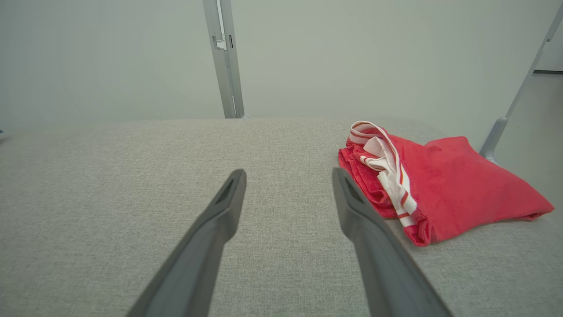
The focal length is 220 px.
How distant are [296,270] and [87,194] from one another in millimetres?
270

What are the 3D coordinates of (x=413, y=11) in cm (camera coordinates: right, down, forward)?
(38.6, -42.5, 60.3)

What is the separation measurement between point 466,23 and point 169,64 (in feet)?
3.04

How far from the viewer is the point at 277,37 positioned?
2.144 feet

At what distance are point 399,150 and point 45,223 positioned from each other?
1.371 feet

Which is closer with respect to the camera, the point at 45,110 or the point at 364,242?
the point at 364,242

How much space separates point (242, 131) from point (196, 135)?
0.08 m

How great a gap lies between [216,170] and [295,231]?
5.57 inches

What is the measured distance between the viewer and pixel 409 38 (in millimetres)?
643

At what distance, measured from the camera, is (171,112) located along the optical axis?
78.9cm

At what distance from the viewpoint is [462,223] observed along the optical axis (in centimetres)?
20.8

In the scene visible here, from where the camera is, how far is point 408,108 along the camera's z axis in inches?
30.16

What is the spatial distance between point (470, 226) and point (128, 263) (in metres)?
0.33

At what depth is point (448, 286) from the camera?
0.17 m

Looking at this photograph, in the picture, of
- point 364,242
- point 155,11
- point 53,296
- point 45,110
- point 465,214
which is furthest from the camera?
point 45,110

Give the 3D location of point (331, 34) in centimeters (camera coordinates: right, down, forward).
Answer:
(15.5, -37.5, 64.4)

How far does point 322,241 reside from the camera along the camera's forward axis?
20.8 cm

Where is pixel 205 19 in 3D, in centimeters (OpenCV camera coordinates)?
(-22.0, -40.8, 62.3)

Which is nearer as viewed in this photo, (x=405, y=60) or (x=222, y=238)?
(x=222, y=238)

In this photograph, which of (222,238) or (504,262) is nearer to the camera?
(222,238)

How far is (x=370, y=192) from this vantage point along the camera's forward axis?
0.24 m

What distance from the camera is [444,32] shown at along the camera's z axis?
62.8 cm

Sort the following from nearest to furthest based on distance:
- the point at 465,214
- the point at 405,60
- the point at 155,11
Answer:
1. the point at 465,214
2. the point at 155,11
3. the point at 405,60
